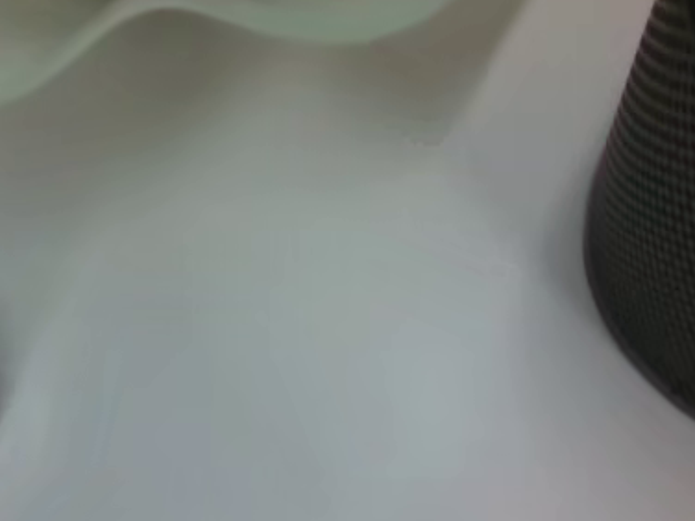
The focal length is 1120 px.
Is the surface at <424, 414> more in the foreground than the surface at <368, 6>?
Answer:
no
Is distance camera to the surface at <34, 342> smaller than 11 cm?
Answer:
no
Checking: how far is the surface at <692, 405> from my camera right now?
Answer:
I'd say 19.1 cm.
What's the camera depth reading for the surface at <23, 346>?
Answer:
21.3 cm, roughly.
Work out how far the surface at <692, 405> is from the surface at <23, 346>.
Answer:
Straight line: 12.2 cm.
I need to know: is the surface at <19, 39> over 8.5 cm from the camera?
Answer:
yes
